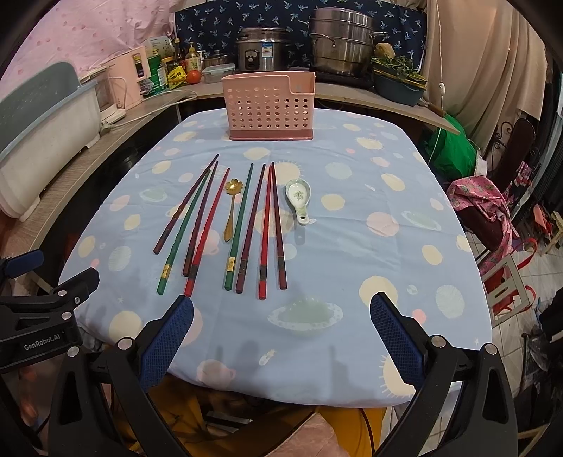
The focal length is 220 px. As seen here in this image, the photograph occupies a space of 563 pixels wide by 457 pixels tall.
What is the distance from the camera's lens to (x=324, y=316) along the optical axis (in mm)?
211

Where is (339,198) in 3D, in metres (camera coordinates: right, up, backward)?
(0.084, 0.057, -0.318)

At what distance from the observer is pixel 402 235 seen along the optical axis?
27.4 centimetres

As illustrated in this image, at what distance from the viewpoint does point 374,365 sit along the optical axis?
17.5 cm

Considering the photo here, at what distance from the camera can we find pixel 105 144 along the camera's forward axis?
1.216 feet

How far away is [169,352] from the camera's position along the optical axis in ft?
0.249

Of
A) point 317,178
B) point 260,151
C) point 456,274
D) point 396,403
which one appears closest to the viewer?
point 396,403

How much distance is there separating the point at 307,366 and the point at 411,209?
0.916 feet

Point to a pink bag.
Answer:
[486,200]

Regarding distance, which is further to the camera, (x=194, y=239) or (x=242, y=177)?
(x=242, y=177)

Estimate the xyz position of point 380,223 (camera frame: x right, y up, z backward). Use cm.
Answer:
(13.7, 1.8, -28.6)

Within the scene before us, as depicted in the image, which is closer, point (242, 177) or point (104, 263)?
point (104, 263)

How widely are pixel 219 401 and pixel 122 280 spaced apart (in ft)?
1.091

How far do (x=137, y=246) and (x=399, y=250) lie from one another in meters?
0.364

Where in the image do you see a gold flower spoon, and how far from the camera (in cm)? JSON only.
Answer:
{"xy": [232, 207], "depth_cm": 31.0}

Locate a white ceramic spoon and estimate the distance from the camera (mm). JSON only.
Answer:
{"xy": [299, 197], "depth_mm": 317}

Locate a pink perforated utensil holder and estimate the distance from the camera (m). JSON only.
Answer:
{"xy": [269, 105], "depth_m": 0.378}

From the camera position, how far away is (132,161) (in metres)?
0.579

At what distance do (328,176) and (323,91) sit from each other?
1.645 ft

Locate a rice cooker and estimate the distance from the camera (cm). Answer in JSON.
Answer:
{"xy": [262, 49], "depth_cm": 69.4}

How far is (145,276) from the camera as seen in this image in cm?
23.7

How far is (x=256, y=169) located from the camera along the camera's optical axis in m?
0.367
